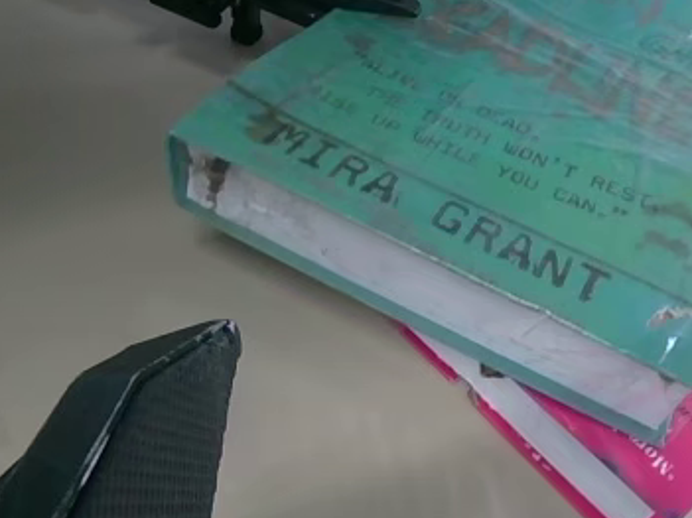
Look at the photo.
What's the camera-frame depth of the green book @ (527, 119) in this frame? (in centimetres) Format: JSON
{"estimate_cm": 25.4}
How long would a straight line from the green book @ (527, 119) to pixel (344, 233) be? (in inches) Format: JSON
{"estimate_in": 3.1}
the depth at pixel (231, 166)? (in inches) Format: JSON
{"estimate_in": 9.1}
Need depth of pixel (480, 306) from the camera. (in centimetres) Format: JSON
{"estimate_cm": 21.4}
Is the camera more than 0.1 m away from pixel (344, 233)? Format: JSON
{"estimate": true}
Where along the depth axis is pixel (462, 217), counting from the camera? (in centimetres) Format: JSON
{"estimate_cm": 22.3}
